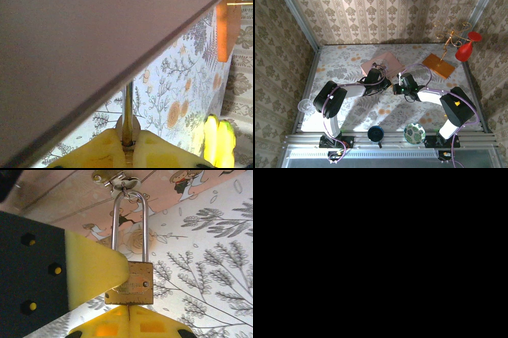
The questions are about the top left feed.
Prompt: Based on the hand-eye camera, up or down to aim at the shackle @ (x=127, y=110)? Reply in plain English.
Response: Looks like up.

